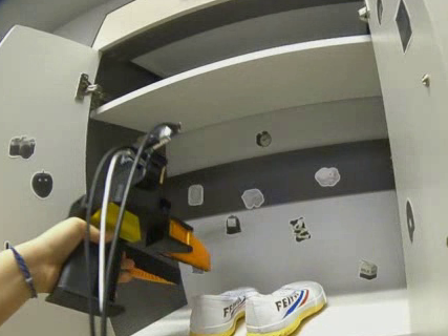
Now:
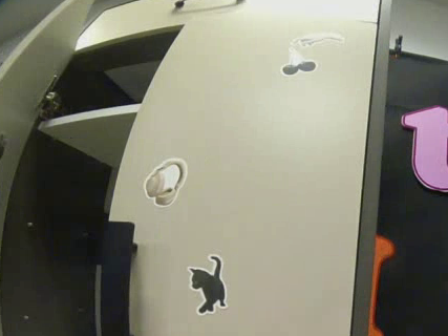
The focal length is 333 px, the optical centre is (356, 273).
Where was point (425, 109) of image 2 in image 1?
hidden
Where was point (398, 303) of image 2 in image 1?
out of view
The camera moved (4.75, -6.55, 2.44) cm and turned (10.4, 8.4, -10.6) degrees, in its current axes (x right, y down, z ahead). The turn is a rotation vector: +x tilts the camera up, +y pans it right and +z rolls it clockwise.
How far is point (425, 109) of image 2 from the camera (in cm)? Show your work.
Match in image 1: hidden, so can't triangulate
Estimated depth ~ 88.3 cm
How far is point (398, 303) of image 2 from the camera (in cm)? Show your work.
Match in image 1: out of view, so can't triangulate
Estimated depth ~ 86.1 cm
